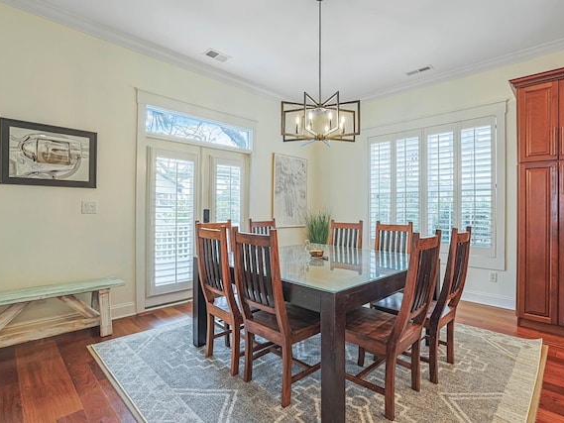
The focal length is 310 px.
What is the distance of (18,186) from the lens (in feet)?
9.11

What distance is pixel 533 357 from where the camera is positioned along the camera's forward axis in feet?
7.85

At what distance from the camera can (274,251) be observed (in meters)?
1.77

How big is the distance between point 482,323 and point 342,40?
3.32 meters

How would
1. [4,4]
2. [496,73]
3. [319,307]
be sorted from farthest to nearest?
1. [496,73]
2. [4,4]
3. [319,307]

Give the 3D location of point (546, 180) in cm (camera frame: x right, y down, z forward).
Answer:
(257, -30, 294)

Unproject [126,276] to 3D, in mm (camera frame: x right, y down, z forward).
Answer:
(-1686, 711, 3419)

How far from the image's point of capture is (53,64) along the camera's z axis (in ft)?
9.62

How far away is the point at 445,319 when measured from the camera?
2110mm

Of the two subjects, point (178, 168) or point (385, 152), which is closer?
point (178, 168)

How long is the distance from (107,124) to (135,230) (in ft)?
3.75

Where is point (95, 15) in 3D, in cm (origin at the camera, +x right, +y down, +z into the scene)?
(-174, -184, 296)

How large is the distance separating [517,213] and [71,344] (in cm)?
442

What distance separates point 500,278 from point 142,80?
4780mm

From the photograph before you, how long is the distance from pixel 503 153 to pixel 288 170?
2.94m

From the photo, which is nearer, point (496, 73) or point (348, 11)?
point (348, 11)

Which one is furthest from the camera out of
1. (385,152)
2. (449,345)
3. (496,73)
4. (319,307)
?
(385,152)

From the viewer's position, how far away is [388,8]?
2.75 metres

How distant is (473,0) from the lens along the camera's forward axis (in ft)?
8.57

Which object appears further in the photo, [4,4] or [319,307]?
[4,4]

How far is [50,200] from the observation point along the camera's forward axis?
2926 mm

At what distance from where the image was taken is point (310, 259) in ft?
8.34

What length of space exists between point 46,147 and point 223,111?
6.81 ft
